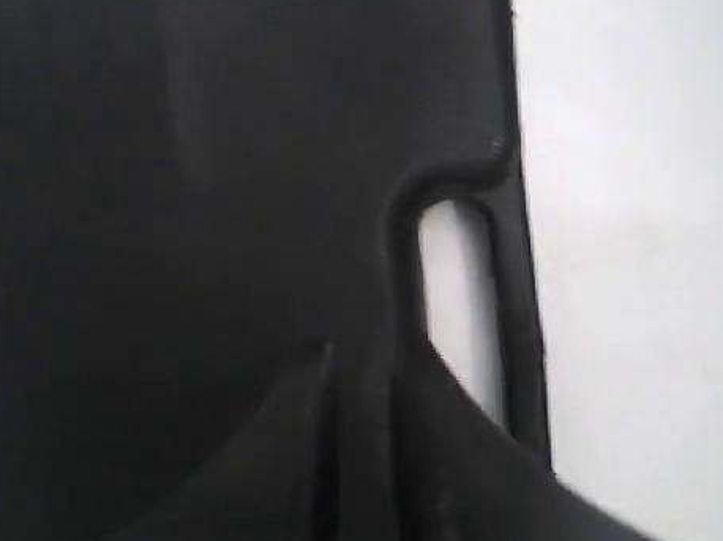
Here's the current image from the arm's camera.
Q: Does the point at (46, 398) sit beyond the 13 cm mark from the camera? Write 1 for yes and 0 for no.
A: 1
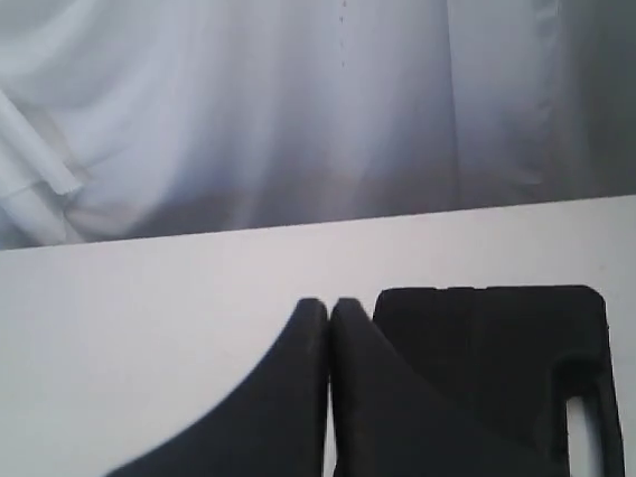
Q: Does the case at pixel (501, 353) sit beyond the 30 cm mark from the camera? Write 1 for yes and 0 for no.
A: 1
